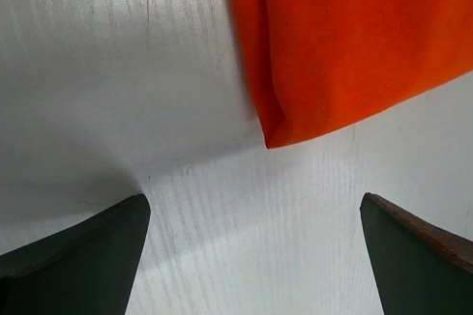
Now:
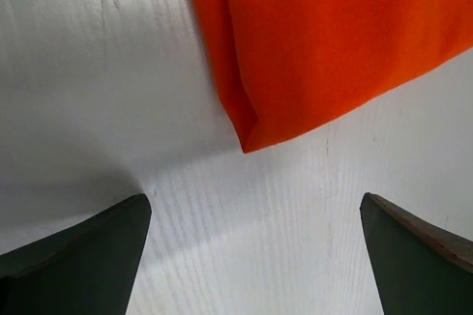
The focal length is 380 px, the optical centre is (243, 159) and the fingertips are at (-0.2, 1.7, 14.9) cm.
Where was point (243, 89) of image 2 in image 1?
[272, 88]
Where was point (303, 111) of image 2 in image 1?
[329, 111]
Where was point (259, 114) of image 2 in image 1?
[286, 112]
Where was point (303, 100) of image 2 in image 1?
[330, 101]
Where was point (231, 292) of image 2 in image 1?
[241, 289]
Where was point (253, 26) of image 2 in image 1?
[288, 27]
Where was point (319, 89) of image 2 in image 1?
[347, 88]
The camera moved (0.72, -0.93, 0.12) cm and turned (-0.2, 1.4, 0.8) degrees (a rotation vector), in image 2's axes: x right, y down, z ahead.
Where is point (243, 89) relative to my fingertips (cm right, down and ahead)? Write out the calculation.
Same point in image 1: (272, 88)
Lens distortion: small
Corrected for the turn = (272, 88) rotated by (0.2, -1.4, -0.8) degrees = (262, 86)
Shift in x = 262 − 243 = 19 px
Pixels from centre = 262 − 243 = 19 px
Depth = (focal length × move right − pixels from centre × move ahead) ÷ shift = (380 × 0.72 − 19 × 0.12) ÷ 19 = (273.6 − 2.28) ÷ 19 = 271.32 ÷ 19 = 14.3 cm
Right of the camera = (x − centre x) × depth ÷ focal length = (243 − 243) × 14.3 ÷ 380 = 0.0 cm
Down from the camera = (y − centre y) × depth ÷ focal length = (89 − 159) × 14.3 ÷ 380 = -2.6 cm
From the fingertips = (right, down, depth) − fingertips = (0.0, -2.6, 14.3) − (-0.2, 1.7, 14.9) = (0.2, -4.3, -0.6) cm
Between the fingers? no
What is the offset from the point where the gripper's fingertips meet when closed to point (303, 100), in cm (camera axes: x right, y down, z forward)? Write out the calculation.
Same point in image 1: (330, 101)
Lens distortion: small
Corrected for the turn = (330, 101) rotated by (0.2, -1.4, -0.8) degrees = (320, 99)
Shift in x = 320 − 303 = 17 px
Pixels from centre = 320 − 243 = 77 px
Depth = (focal length × move right − pixels from centre × move ahead) ÷ shift = (380 × 0.72 − 77 × 0.12) ÷ 17 = (273.6 − 9.24) ÷ 17 = 264.36 ÷ 17 = 15.6 cm
Right of the camera = (x − centre x) × depth ÷ focal length = (303 − 243) × 15.6 ÷ 380 = 2.5 cm
Down from the camera = (y − centre y) × depth ÷ focal length = (100 − 159) × 15.6 ÷ 380 = -2.4 cm
From the fingertips = (right, down, depth) − fingertips = (2.5, -2.4, 15.6) − (-0.2, 1.7, 14.9) = (2.7, -4.1, 0.7) cm
Between the fingers? no
